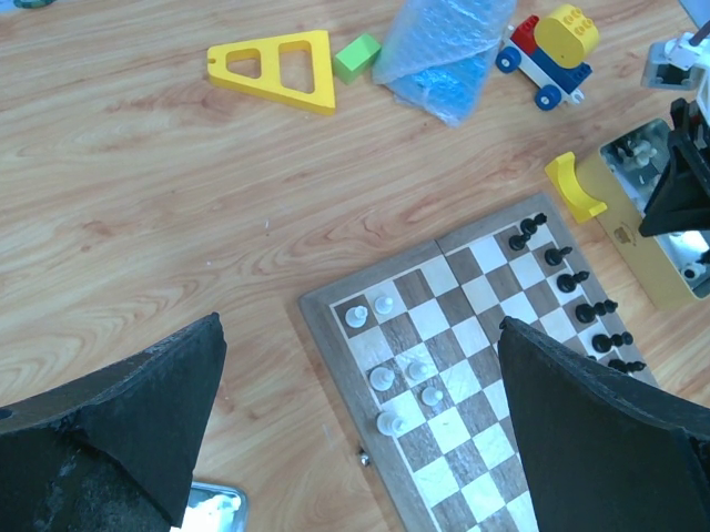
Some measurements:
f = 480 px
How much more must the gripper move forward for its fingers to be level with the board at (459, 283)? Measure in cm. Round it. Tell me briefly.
Estimated 19 centimeters.

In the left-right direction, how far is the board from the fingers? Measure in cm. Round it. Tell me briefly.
Roughly 9 centimeters right.

